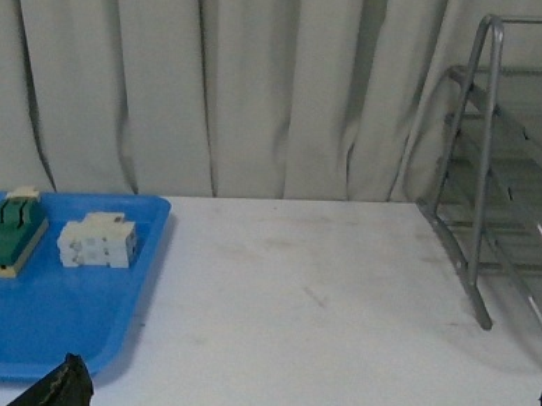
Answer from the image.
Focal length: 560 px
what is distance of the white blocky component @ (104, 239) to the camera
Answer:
59.7 cm
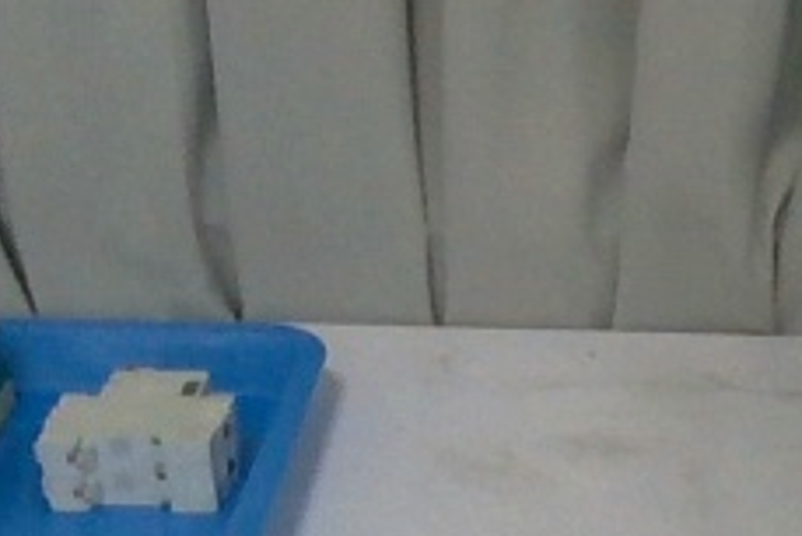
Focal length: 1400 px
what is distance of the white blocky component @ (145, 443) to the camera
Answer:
58.6 cm
